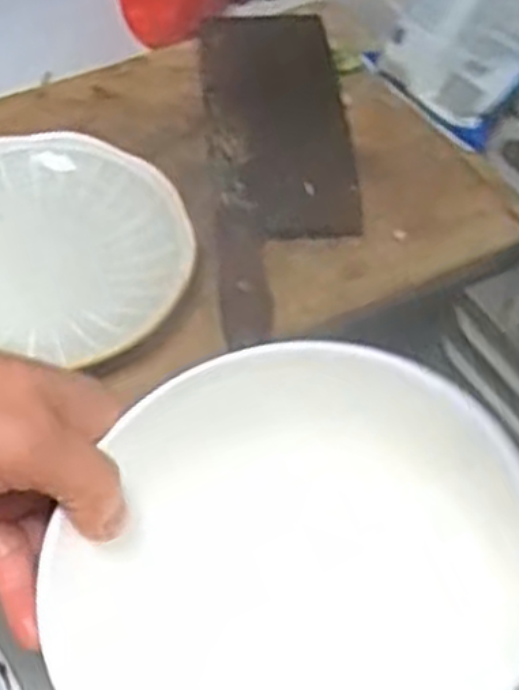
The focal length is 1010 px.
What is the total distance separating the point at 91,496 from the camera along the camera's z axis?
309mm

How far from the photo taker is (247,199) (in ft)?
2.184

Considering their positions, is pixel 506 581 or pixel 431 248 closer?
pixel 506 581

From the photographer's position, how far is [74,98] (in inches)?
29.15

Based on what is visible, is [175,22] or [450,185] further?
[175,22]

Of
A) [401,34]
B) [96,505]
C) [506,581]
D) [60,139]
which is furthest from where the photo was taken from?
[401,34]

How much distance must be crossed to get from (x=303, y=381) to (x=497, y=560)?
0.085m

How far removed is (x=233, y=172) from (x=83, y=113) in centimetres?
12.8

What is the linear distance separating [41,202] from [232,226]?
0.125 metres

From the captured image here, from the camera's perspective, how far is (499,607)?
277mm

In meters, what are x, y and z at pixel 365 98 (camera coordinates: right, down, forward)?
(0.077, -0.180, 0.754)

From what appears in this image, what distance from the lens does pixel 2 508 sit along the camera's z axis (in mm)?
328

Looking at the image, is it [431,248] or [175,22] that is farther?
[175,22]

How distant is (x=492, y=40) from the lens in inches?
27.47

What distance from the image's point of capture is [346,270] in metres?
0.655

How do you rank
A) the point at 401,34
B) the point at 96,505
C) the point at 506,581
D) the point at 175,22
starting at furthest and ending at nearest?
the point at 175,22 → the point at 401,34 → the point at 96,505 → the point at 506,581

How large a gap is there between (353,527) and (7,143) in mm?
447

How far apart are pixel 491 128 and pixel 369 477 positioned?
1.563 feet

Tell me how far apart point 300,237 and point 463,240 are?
109mm

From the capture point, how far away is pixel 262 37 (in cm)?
77.4

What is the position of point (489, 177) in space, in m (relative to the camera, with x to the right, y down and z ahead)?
(0.160, -0.116, 0.722)

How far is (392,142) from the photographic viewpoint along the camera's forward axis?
737mm

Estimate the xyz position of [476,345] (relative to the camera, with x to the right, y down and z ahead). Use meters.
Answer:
(0.147, 0.001, 0.700)
